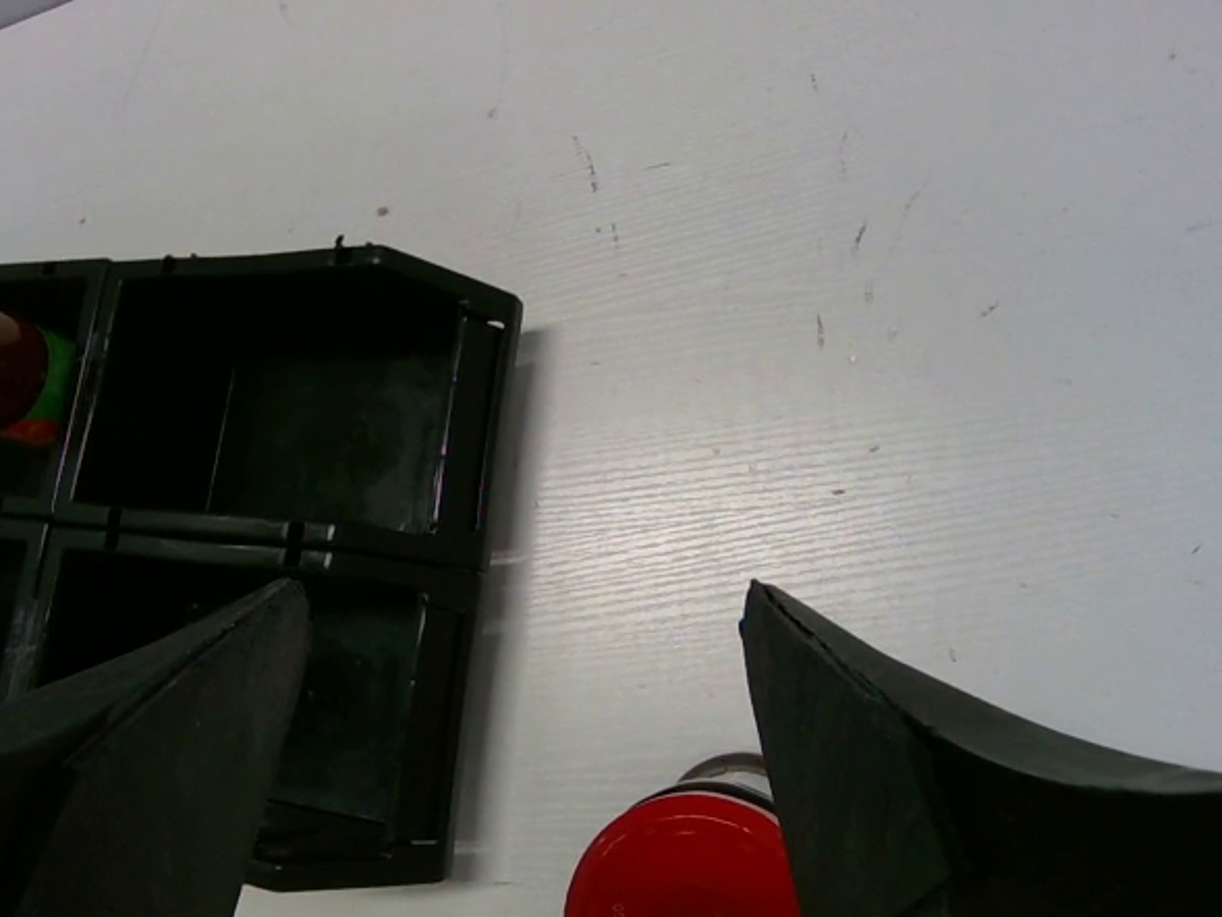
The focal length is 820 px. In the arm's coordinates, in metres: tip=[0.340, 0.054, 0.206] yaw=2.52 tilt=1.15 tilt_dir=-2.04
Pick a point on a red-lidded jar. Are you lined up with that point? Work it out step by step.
Red-lidded jar: pixel (679, 897)
Where the gripper would land, going straight down: (695, 662)
Offset right in the image ≈ 0.016 m
Offset up in the image ≈ -0.061 m
Image right, in the arm's axes = (cos(yaw), sin(yaw)) = (cos(2.52), sin(2.52)) = (-0.813, 0.582)
Image up, in the arm's axes = (-sin(yaw), cos(yaw)) = (-0.582, -0.813)
Move = offset right × image right + offset up × image up = 0.016 × (-0.813, 0.582) + (-0.061) × (-0.582, -0.813) = (0.022, 0.059) m
New position = tip + move = (0.340, 0.054) + (0.022, 0.059) = (0.362, 0.113) m
Distance to move = √(0.022² + 0.059²) = 0.063 m
Lined up (within 0.02 m)? 0.063 ≥ 0.02, so no
